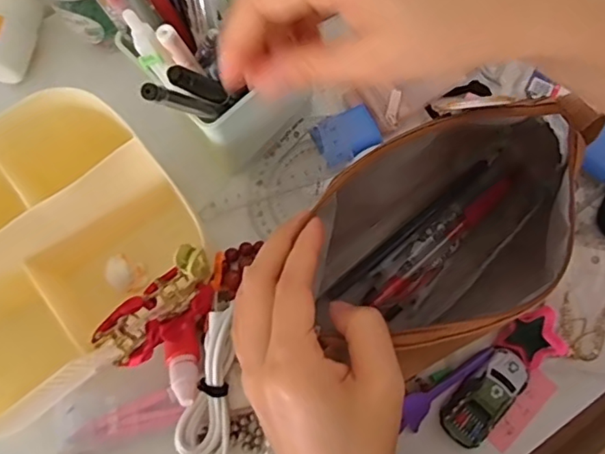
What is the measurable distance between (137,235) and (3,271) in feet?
0.282

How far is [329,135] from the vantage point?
0.363 meters

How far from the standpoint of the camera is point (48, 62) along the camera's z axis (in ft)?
1.402

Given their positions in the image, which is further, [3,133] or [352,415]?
[3,133]

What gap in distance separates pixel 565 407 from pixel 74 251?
0.328 meters

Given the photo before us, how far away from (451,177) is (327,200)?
118mm

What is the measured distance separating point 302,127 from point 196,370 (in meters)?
0.172

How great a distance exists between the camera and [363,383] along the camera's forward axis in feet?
0.739

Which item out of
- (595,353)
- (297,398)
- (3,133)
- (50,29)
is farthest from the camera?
(50,29)

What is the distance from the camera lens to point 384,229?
0.348 meters

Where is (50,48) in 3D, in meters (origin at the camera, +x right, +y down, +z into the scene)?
(-0.189, -0.135, 0.427)

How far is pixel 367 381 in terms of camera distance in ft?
0.742

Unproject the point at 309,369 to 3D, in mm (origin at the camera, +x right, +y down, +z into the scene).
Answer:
(3, 57, 219)

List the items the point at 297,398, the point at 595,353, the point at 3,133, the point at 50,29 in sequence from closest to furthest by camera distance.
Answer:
the point at 297,398 → the point at 3,133 → the point at 595,353 → the point at 50,29

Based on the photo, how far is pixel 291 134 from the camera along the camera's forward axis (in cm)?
37.5

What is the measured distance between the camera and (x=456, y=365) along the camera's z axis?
34.1cm

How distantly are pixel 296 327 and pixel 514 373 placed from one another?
176 mm

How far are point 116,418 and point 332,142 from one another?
0.217 meters

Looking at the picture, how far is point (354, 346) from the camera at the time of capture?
235 millimetres

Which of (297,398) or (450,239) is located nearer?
(297,398)

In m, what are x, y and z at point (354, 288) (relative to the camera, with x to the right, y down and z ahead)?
(0.034, 0.039, 0.342)

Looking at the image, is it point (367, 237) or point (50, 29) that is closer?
point (367, 237)

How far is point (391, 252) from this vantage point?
344 millimetres
